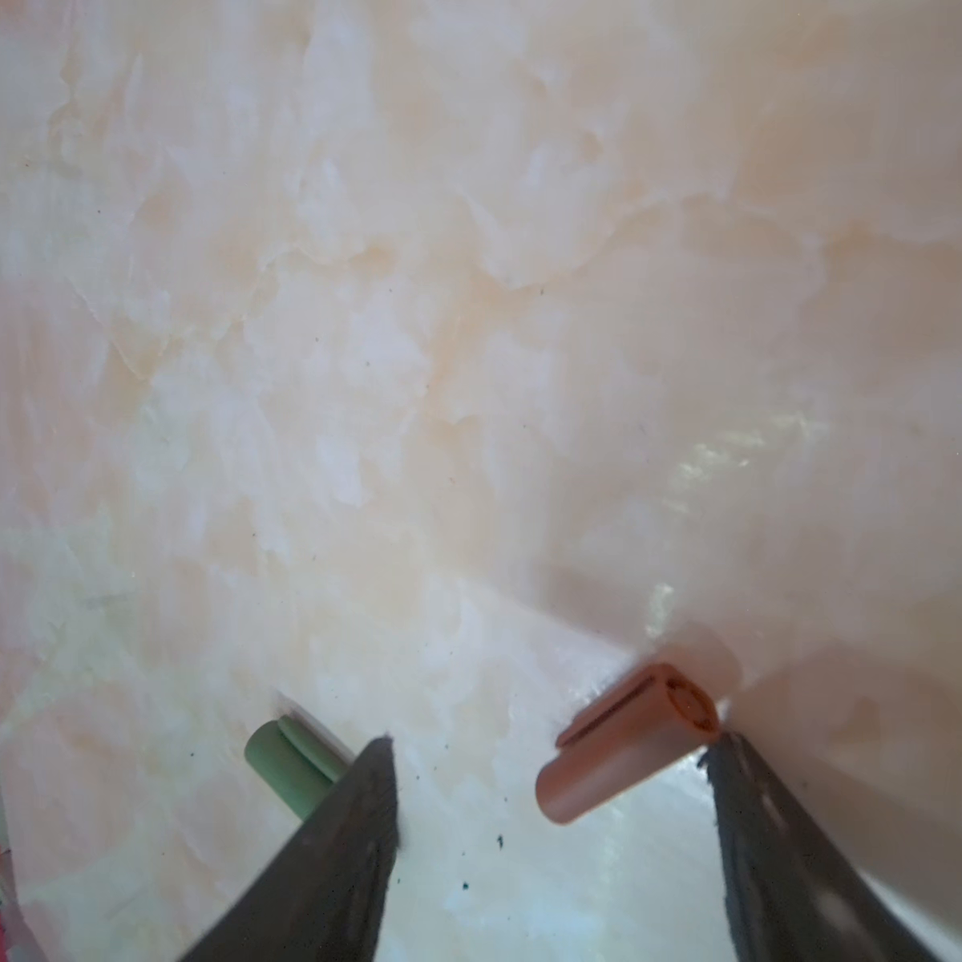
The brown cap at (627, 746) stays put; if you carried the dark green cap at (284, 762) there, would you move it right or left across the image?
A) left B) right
B) right
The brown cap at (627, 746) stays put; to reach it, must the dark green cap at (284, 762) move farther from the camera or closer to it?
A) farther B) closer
B) closer
